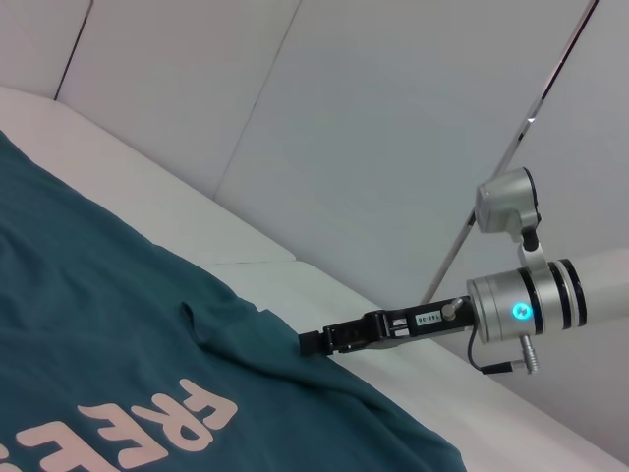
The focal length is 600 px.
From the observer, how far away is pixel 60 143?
858 millimetres

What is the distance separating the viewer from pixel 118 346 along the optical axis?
419 mm

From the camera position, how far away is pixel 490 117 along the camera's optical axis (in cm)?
79.3

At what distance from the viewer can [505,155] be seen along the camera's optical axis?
2.581 feet

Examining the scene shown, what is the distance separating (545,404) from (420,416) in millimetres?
288

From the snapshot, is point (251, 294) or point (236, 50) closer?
point (251, 294)

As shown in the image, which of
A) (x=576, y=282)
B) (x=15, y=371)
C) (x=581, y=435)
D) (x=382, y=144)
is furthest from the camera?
(x=382, y=144)

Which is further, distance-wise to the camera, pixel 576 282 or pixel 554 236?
pixel 554 236

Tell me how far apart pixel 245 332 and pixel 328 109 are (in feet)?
1.551

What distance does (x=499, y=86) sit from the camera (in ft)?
2.587

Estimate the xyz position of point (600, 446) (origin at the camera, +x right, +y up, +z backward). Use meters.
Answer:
(0.357, -0.253, -0.737)

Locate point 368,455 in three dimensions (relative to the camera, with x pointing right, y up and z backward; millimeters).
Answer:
(43, -155, -433)

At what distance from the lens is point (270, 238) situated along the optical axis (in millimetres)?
931

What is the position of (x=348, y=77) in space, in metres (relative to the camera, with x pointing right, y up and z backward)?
(0.059, 0.238, -0.877)

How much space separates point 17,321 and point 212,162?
0.615 m

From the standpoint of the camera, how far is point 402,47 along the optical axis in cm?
84.2

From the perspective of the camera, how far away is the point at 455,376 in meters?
0.719

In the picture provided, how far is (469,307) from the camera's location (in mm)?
501

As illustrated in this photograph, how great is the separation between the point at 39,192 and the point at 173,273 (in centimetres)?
17.8

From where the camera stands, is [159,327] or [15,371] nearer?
[15,371]

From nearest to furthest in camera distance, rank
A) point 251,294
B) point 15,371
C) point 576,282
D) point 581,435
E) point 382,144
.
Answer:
point 15,371 < point 576,282 < point 251,294 < point 581,435 < point 382,144

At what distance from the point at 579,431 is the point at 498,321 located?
0.366 m

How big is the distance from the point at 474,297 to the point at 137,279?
0.292 m
